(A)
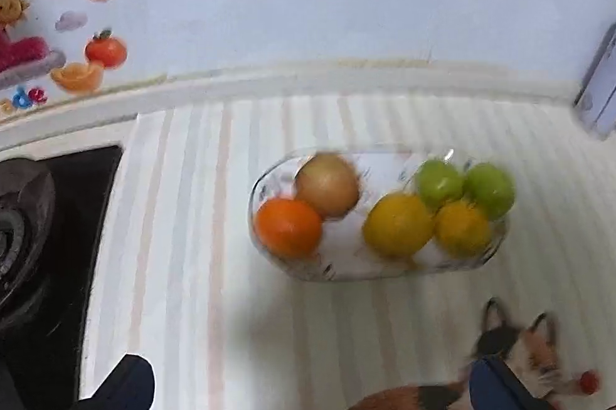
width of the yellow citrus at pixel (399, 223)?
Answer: 6.8 cm.
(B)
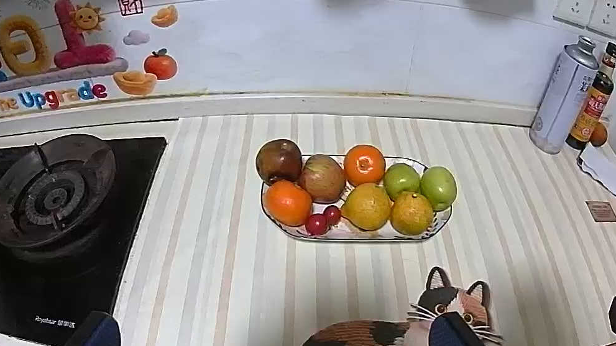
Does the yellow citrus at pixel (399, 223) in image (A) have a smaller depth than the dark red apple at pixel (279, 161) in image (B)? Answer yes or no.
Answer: Yes.
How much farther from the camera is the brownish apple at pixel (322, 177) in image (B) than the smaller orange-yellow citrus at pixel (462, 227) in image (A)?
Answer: 17.1 cm.
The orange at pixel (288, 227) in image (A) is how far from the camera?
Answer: 34.3 cm.
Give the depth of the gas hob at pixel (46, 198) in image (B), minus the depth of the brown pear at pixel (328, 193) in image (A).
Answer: 20.5 cm.
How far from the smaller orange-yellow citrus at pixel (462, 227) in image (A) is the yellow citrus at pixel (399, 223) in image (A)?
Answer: 6.3 cm.
